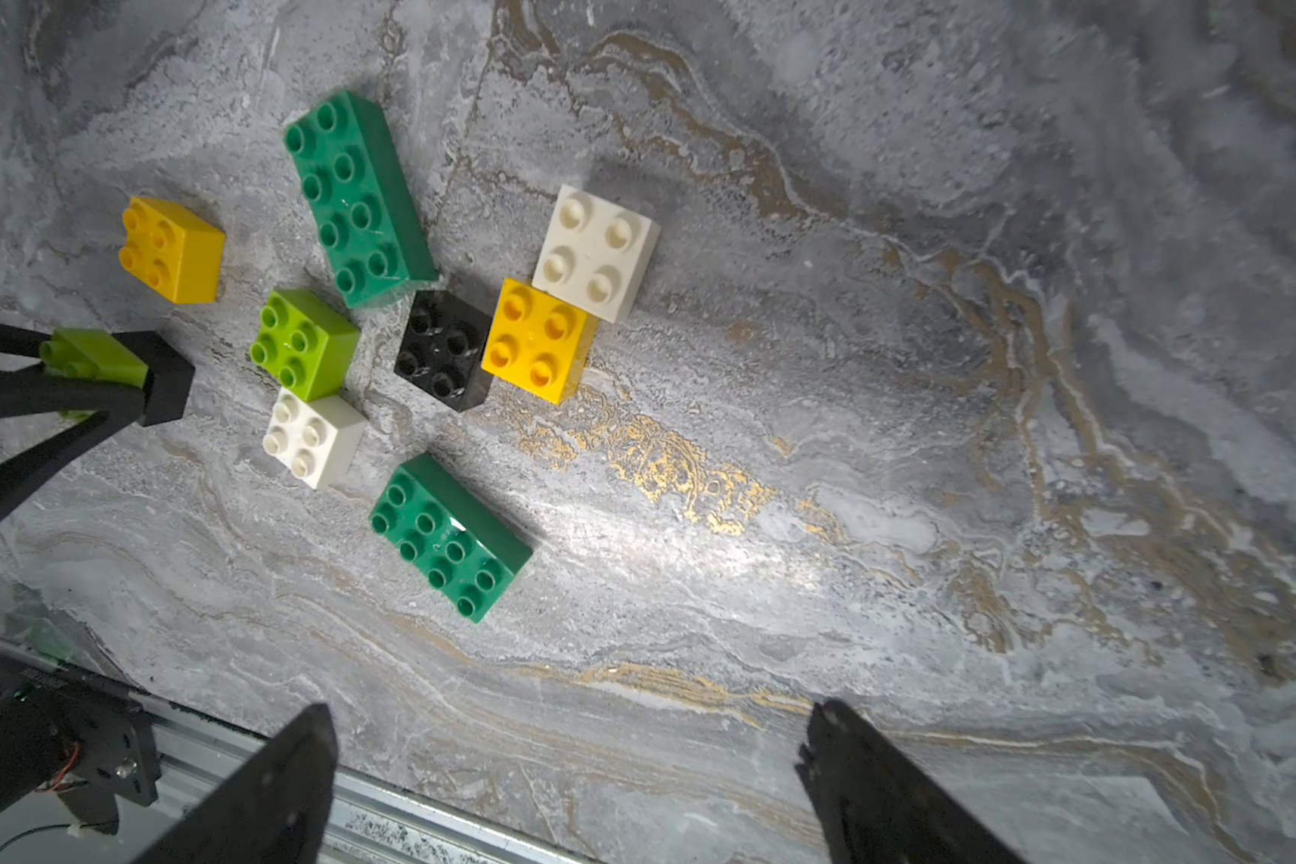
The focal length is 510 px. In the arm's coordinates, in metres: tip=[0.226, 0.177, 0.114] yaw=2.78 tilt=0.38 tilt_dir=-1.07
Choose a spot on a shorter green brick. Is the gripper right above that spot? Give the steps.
Shorter green brick: pixel (443, 531)
Spot straight below the gripper: (665, 522)
Error right in the image ~ -0.088 m
Error up in the image ~ -0.008 m
Image right, in the arm's axes = (cos(yaw), sin(yaw)) = (cos(2.78), sin(2.78)) = (-0.935, 0.354)
Image up, in the arm's axes = (-sin(yaw), cos(yaw)) = (-0.354, -0.935)
Move = error right * image right + error up * image up = -0.088 * (-0.935, 0.354) + (-0.008) * (-0.354, -0.935) = (0.085, -0.024) m
Goal = tip + move = (0.226, 0.177) + (0.085, -0.024) = (0.311, 0.153) m
Length of the move = sqrt(0.085**2 + (-0.024)**2) = 0.088 m
Lined up (within 0.02 m)? 0.088 >= 0.02, so no
